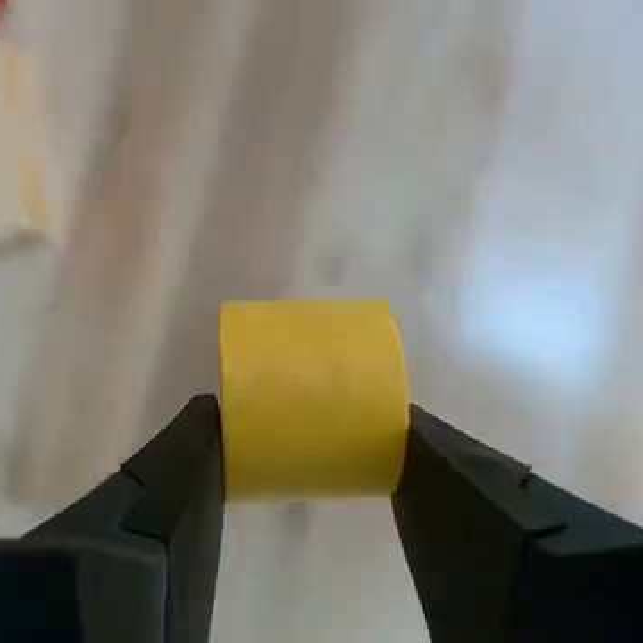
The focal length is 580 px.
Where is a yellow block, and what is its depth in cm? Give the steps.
Location: (315, 390)
Endpoints: (314, 302), (314, 495)
Apparent size = 495 − 302 = 193 px
Physical size ≈ 3.2 cm
Depth = focal length × physical size ÷ apparent size = 580 × 3.2 ÷ 193 = 9.6 cm
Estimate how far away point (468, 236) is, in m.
0.173
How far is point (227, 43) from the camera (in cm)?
19.7
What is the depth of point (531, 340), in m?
0.166
